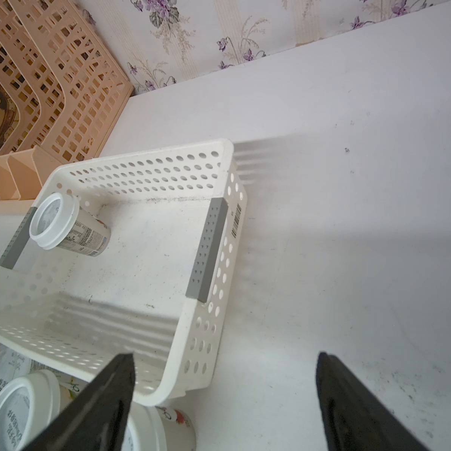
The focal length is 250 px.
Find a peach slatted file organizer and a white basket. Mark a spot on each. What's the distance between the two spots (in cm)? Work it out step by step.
Peach slatted file organizer: at (3, 66), depth ≈ 50.4 cm
White basket: at (86, 309), depth ≈ 33.3 cm
Offset in the image plane ≈ 47.3 cm
Depth offset = 50.4 - 33.3 = 17.1 cm
Straight-line distance = sqrt(offset in the image plane^2 + depth offset^2) = sqrt(47.3^2 + 17.1^2) = 50.3 cm
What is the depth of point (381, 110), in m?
0.289
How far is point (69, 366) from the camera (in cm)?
18.6
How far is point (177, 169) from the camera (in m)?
0.313
